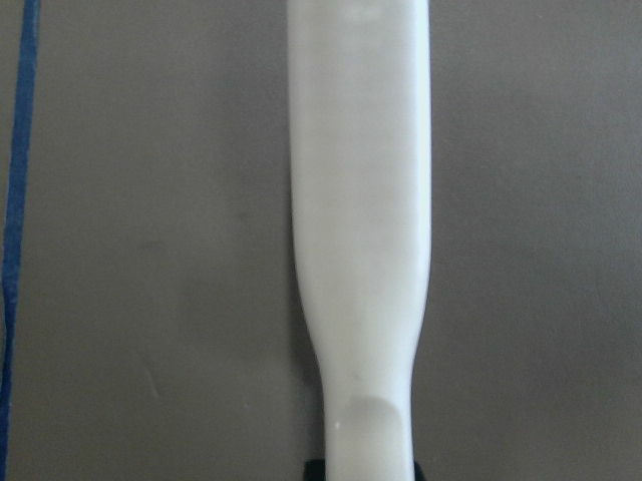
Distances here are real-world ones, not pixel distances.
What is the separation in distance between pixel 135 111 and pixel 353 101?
14.4 centimetres

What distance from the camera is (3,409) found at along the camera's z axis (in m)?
0.233

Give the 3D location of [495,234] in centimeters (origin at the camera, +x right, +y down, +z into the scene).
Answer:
(8.3, -0.2, 22.2)

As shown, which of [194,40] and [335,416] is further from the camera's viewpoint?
[194,40]

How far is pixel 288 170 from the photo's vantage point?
228 mm

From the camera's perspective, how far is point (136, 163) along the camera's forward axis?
0.233m

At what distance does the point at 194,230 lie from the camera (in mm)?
230

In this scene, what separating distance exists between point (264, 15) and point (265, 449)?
0.701 feet

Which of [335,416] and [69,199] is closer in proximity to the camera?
[335,416]

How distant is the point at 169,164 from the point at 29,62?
9.2 centimetres

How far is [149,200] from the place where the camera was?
232 millimetres

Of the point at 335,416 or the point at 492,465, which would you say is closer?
the point at 335,416

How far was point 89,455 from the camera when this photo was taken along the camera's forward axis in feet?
0.753

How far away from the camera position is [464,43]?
8.86 inches

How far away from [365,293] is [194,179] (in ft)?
0.437

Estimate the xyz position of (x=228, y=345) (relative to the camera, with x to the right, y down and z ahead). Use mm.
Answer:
(-46, 52, 227)

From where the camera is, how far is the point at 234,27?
0.760 ft

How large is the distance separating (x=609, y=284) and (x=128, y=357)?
0.235 m

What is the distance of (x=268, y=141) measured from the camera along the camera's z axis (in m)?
0.229

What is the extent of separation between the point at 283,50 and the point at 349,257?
0.142m

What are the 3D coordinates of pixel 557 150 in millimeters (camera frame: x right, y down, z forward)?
(112, -42, 222)
